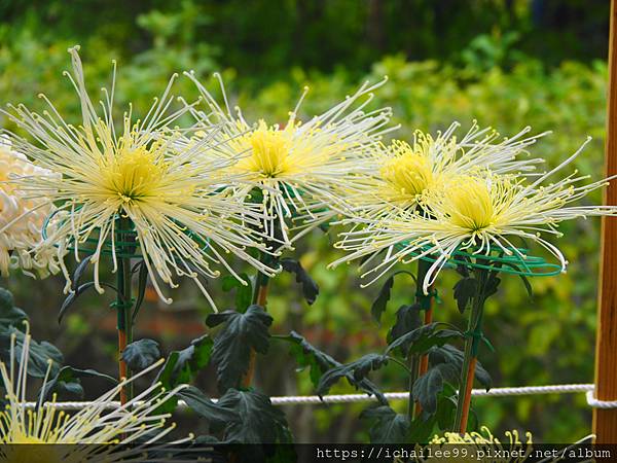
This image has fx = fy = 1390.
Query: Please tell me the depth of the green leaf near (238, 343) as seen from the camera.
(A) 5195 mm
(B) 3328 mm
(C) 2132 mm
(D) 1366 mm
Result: (D)
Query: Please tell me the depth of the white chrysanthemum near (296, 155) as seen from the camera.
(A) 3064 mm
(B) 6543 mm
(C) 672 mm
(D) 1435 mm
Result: (D)
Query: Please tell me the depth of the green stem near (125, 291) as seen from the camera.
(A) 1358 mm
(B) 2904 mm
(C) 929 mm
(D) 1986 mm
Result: (A)
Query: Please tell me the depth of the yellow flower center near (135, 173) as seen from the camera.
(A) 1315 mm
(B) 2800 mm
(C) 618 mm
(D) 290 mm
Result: (A)
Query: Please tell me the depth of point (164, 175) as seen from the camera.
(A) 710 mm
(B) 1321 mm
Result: (B)
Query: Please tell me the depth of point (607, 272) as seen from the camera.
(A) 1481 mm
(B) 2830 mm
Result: (A)
